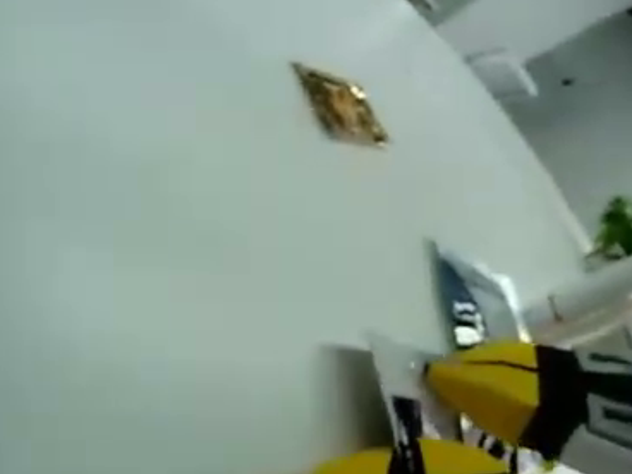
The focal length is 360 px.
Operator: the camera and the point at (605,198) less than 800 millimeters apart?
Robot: nope
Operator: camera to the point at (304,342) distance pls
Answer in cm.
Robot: 12.2
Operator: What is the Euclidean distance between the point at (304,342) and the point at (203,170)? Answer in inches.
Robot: 2.8
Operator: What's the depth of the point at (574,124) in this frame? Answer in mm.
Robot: 2435
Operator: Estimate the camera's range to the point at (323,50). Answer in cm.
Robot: 25.7
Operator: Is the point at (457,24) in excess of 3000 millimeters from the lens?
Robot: nope
